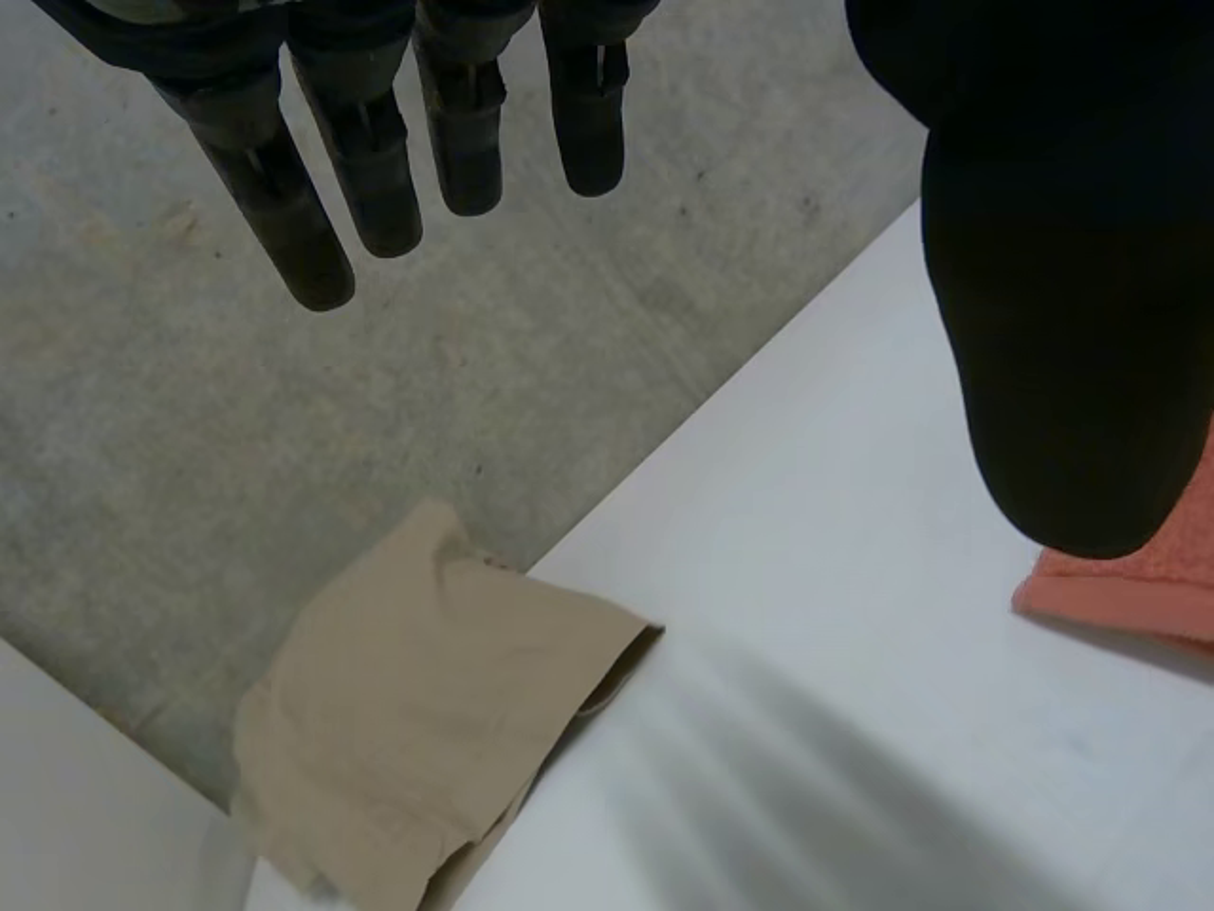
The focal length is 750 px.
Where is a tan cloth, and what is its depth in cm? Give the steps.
Position in the image: (420, 693)
Edge pixels: (286, 875), (517, 576)
Apparent size = sqrt((517 - 286)^2 + (875 - 576)^2) = 378 px
True size ≈ 21.8 cm
Depth = focal length * true size / apparent size = 750 * 21.8 / 378 = 43.3 cm
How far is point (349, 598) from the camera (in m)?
0.469
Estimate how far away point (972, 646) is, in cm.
27.7
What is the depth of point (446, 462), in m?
0.670
